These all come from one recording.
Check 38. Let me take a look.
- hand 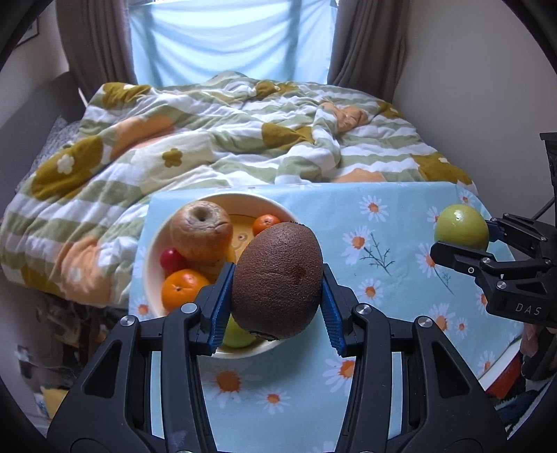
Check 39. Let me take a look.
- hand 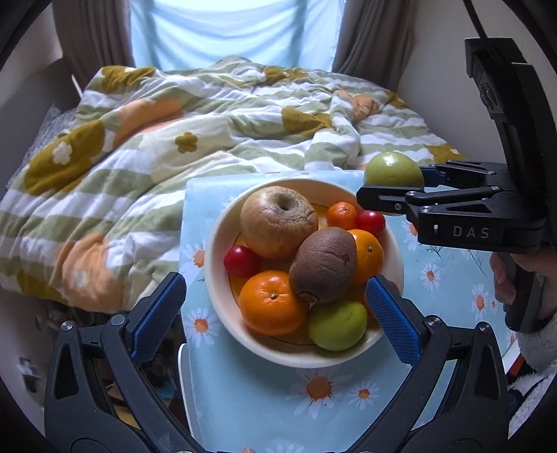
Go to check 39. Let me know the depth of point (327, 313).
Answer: 14.9 cm
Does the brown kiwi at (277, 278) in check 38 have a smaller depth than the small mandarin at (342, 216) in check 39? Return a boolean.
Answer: true
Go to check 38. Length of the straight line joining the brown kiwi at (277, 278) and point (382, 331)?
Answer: 5.2 cm
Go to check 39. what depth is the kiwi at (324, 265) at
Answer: 14.5 cm
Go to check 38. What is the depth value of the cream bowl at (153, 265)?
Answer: 21.5 cm
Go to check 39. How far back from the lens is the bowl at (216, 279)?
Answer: 17.9 cm
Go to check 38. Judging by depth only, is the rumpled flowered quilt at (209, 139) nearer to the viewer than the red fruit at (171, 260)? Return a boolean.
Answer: false
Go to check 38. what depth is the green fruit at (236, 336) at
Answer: 16.2 cm
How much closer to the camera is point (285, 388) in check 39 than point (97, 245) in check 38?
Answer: 28.6 cm
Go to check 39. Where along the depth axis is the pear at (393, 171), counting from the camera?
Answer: 14.0 cm
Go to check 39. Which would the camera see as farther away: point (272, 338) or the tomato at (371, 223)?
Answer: the tomato at (371, 223)
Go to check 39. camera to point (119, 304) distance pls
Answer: 36.3 cm
